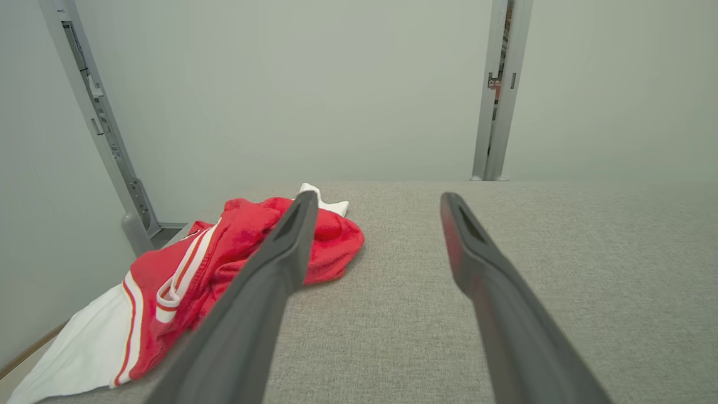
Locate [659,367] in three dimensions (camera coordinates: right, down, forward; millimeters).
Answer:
(220, 122, 212)

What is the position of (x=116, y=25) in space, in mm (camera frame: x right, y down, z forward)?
(-576, -417, 692)

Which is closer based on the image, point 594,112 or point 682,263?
point 682,263

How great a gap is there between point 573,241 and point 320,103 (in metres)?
0.599

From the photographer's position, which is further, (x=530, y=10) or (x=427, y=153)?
(x=427, y=153)

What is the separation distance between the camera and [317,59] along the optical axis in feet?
2.266

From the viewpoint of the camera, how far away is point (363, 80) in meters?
0.704

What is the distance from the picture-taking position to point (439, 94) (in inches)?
27.69

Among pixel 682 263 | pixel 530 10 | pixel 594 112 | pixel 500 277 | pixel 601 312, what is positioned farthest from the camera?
pixel 594 112

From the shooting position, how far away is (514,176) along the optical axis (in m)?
0.786

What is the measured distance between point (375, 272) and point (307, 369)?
10.9cm

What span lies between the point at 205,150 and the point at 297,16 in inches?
17.03

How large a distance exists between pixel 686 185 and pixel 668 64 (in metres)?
0.356

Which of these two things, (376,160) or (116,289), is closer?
(116,289)

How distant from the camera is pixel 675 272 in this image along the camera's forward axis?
282 millimetres

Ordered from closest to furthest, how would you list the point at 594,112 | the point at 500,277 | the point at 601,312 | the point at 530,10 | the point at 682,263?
the point at 500,277
the point at 601,312
the point at 682,263
the point at 530,10
the point at 594,112

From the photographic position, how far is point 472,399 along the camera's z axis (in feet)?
0.689

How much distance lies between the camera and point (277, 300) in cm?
7.6

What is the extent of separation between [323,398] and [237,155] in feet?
2.419

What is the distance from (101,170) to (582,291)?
0.832 meters

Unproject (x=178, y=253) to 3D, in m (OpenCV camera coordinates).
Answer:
(-0.189, 0.054, 0.325)

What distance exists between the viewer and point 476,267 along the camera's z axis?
7.7cm

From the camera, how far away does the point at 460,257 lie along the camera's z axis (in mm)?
83
